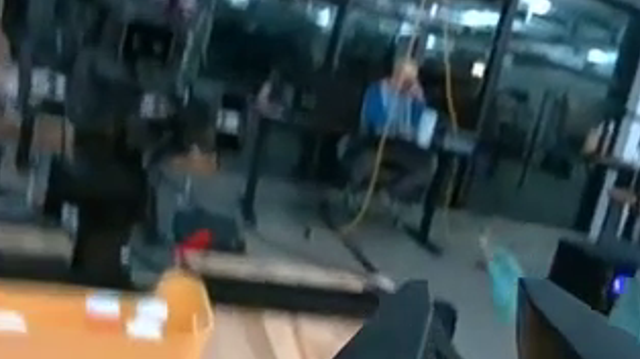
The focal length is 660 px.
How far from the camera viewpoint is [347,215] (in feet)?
15.654

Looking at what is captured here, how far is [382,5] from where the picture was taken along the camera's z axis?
15.369ft

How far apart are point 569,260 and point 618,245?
1.057ft

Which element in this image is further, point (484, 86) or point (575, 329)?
point (484, 86)

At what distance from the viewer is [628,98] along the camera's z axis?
497.1cm

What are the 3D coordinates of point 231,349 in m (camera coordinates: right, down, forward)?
(-0.087, 0.172, 0.689)

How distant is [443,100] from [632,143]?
1391 millimetres

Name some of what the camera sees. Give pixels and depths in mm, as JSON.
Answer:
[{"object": "yellow bin", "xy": [51, 355], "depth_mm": 476}]

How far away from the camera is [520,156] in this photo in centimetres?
504.0

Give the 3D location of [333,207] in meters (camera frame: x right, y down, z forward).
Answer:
(0.111, 0.197, 4.804)

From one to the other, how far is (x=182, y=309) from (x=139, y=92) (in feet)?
0.634

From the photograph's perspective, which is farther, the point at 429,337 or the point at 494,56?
the point at 494,56

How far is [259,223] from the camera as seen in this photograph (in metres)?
4.306

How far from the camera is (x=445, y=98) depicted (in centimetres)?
488.5

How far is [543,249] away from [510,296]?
15.471ft

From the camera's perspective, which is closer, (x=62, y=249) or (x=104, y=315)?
(x=104, y=315)

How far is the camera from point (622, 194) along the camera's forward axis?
385.5 cm

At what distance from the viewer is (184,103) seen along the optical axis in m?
0.611
